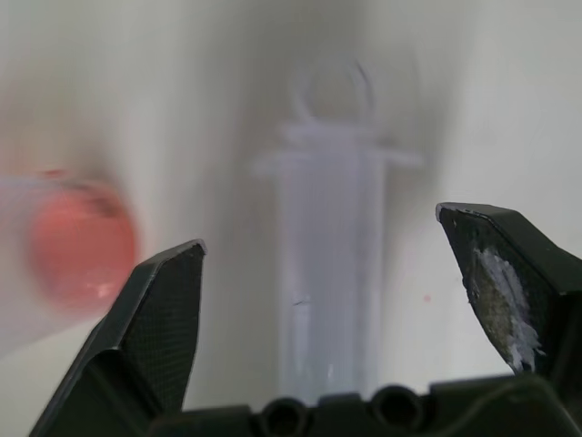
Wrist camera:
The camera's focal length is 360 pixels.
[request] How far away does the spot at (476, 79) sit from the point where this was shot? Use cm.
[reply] Around 12.5 cm
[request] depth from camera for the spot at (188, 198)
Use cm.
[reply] Around 15.3 cm
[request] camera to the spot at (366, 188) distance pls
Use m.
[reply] Around 0.125 m
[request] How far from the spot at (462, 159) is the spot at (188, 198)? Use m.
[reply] Around 0.107 m
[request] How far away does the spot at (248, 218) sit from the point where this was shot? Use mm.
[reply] Around 142 mm
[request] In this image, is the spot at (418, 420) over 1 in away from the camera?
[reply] Yep
